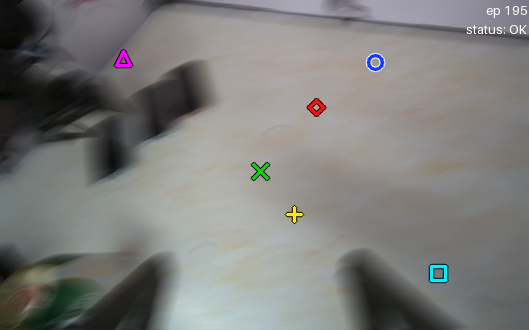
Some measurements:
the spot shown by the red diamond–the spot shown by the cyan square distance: 0.27 meters
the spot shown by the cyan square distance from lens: 0.22 meters
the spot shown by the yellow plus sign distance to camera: 0.28 meters
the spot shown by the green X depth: 0.32 meters
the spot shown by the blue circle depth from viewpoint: 0.36 meters
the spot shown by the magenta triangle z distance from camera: 0.54 meters
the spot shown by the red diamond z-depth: 0.35 meters
